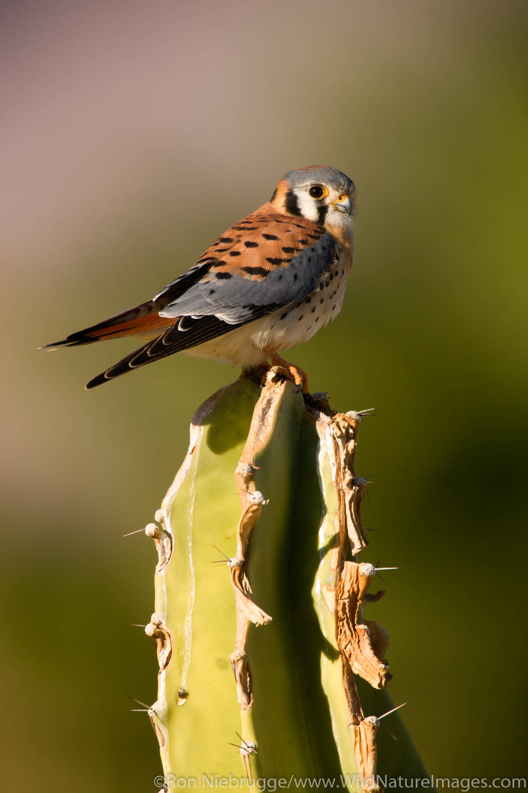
Grasp planning: width of the bird @ x=250, y=284?
A: 10.6 cm B: 18.7 cm C: 6.0 cm
A
distance camera the bird @ x=250, y=284
A: 130.2 cm B: 49.7 cm C: 80.4 cm
B
